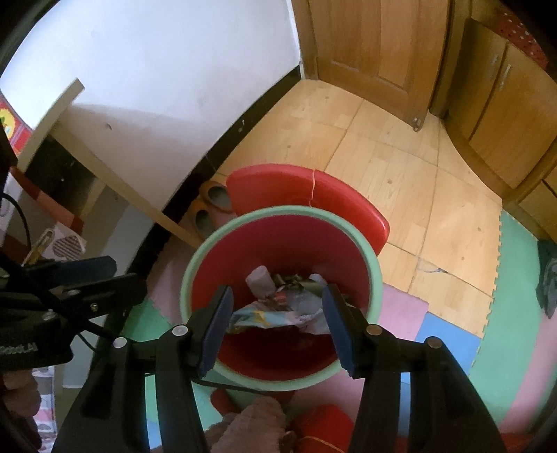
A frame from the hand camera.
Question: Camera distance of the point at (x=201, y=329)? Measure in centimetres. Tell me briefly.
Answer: The point at (x=201, y=329) sits 8.1cm from the camera.

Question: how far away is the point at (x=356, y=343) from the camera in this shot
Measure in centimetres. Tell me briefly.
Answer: The point at (x=356, y=343) is at a depth of 6.9cm.

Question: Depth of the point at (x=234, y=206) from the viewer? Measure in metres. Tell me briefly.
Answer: The range from the camera to the point at (x=234, y=206) is 0.389m.

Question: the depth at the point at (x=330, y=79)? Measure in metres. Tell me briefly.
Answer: The distance between the lens and the point at (x=330, y=79) is 1.118m.

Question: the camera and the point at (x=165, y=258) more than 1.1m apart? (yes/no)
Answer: No.

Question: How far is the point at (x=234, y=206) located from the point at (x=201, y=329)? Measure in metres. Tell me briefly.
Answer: Between the point at (x=234, y=206) and the point at (x=201, y=329), the distance is 0.325m.

